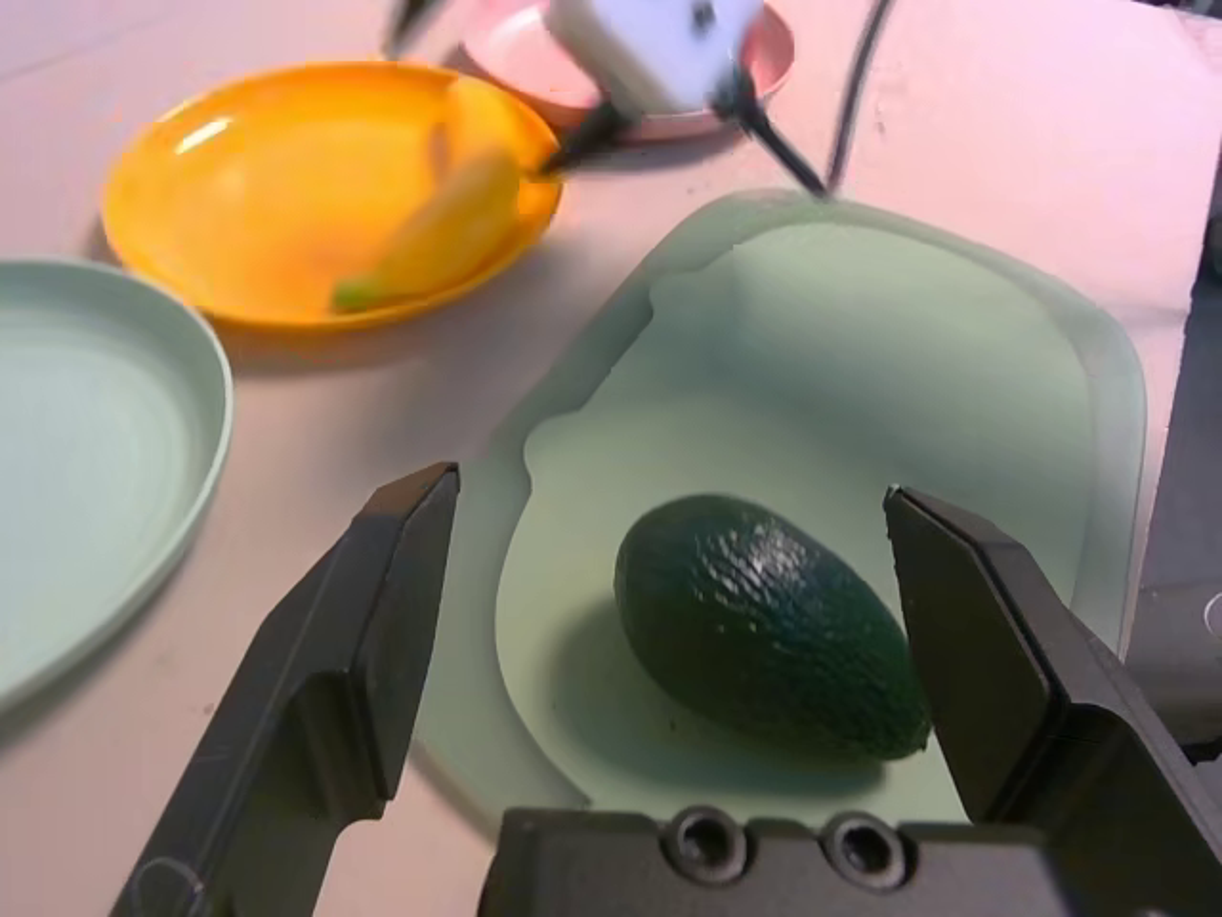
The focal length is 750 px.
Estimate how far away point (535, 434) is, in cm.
28.1
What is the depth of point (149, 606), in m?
0.24
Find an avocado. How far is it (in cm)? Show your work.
Pixel: (753, 625)
Edges: (731, 727), (822, 546)
Span in the image = √((822 - 731)² + (727 - 546)²) = 203 px
True span ≈ 5.2 cm
Distance from the camera = focal length × true span / span in the image = 750 × 5.2 / 203 = 19.2 cm
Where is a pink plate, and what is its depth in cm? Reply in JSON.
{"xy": [510, 46], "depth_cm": 44.9}
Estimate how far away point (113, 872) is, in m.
0.19
